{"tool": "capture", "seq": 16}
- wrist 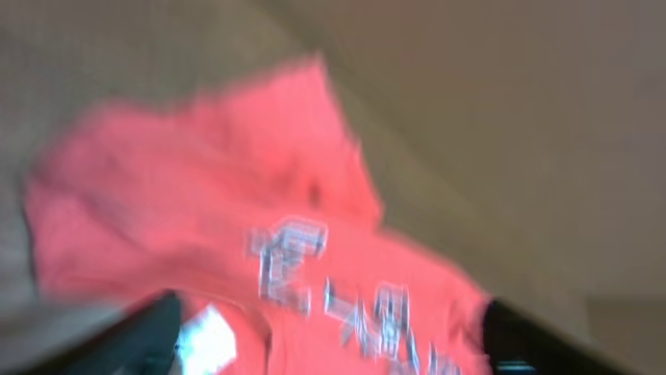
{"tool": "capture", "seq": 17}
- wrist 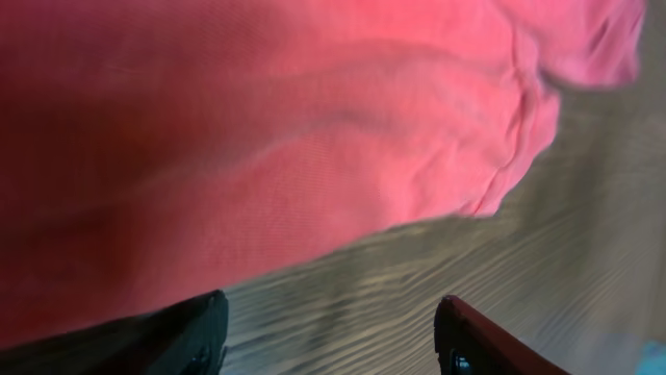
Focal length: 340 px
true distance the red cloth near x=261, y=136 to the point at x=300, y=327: 6.9 cm
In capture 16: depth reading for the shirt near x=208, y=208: 25.3 cm
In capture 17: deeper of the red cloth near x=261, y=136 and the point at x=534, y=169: The point at x=534, y=169
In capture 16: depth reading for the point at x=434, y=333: 41.2 cm
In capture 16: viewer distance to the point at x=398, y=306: 37.6 cm
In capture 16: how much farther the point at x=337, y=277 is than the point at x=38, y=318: 14.7 cm
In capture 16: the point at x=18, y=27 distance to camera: 19.9 cm
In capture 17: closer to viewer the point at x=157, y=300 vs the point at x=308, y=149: The point at x=157, y=300
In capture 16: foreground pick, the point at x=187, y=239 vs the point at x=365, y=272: The point at x=187, y=239
